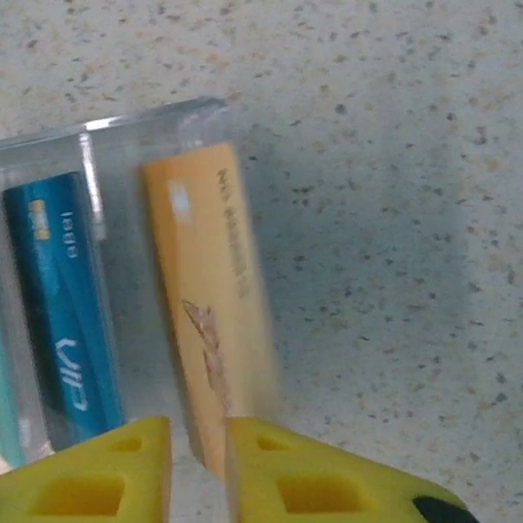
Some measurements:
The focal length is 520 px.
[request] If this photo were flipped top-to-bottom, on which side of centre would the credit cards at (x=66, y=310) be: right or left?
A. right B. left
[reply] B.
[request] To shift a zoomed-in viewing window from the orange card at (x=208, y=283) over to the credit cards at (x=66, y=310), would the window move left or right?
A. left B. right
[reply] A.
